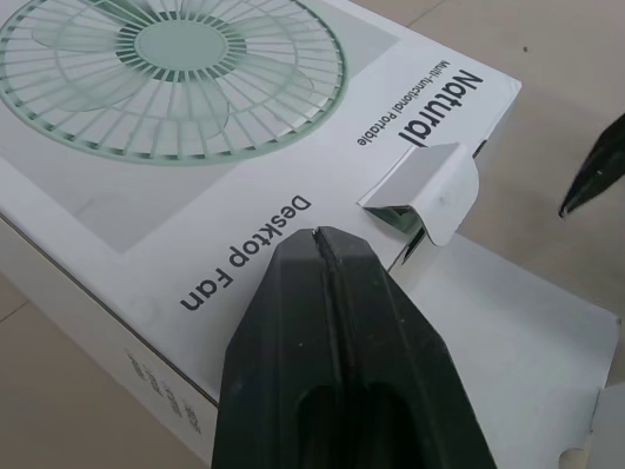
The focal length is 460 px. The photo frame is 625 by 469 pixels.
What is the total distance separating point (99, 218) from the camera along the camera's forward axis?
10.2 centimetres

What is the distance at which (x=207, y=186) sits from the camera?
0.112 meters

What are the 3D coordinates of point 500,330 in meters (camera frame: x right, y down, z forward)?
(0.079, 0.040, 0.198)

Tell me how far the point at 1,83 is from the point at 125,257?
2.70 inches

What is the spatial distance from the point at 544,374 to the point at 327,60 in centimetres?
14.7

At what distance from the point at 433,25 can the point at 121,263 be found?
349 mm

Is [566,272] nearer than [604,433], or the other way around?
[604,433]

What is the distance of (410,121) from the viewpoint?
14.3 cm

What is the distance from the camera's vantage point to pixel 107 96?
0.409ft

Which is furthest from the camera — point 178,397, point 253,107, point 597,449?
point 597,449

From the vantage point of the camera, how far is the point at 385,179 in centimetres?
12.6

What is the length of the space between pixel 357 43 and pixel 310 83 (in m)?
0.034

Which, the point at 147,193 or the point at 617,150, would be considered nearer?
the point at 147,193

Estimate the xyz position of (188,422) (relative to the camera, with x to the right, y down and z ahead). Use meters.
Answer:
(-0.030, 0.046, 0.114)

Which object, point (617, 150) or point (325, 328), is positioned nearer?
point (325, 328)

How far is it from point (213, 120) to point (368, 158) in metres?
0.044

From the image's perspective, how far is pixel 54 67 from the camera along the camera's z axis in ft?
0.421

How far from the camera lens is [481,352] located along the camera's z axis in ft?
0.623

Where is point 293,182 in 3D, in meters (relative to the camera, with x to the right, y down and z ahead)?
(-0.005, -0.014, 0.119)

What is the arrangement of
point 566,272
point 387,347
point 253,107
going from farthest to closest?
1. point 566,272
2. point 253,107
3. point 387,347

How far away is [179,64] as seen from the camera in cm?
13.9

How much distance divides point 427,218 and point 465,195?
2.0 cm

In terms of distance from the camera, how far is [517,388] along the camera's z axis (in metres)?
0.182
